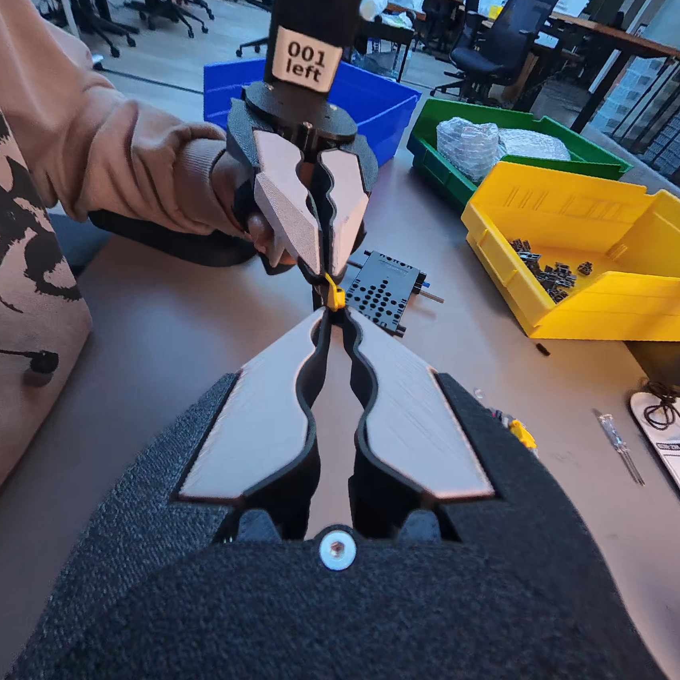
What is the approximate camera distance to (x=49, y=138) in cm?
25.9

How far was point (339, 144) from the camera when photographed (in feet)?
0.68

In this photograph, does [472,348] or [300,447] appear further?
[472,348]

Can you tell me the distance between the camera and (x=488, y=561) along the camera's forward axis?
0.164 ft

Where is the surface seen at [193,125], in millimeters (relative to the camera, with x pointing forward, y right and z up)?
(281, -128, 186)

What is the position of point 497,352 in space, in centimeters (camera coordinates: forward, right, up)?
(32.7, 16.0, -1.3)

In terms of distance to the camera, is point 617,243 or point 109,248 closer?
point 109,248

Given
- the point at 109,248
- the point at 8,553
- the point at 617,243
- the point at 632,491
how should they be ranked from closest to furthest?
the point at 8,553 → the point at 632,491 → the point at 109,248 → the point at 617,243

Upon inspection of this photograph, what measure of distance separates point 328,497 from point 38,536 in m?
0.16

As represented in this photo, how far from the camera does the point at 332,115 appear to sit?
214 mm

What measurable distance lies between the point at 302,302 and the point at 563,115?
5634 millimetres

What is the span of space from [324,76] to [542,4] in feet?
13.02

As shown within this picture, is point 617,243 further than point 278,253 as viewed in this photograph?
Yes

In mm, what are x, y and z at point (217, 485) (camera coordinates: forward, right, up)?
(65, -25, -29)

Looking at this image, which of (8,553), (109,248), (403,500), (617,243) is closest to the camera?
(403,500)

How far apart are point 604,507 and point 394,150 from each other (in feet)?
1.96

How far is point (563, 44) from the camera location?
113.85 inches

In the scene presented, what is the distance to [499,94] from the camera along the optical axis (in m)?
3.95

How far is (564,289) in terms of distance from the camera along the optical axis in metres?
0.42

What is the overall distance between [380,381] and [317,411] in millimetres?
163

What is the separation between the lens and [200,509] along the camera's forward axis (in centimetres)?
6.1

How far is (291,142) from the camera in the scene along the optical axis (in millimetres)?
200
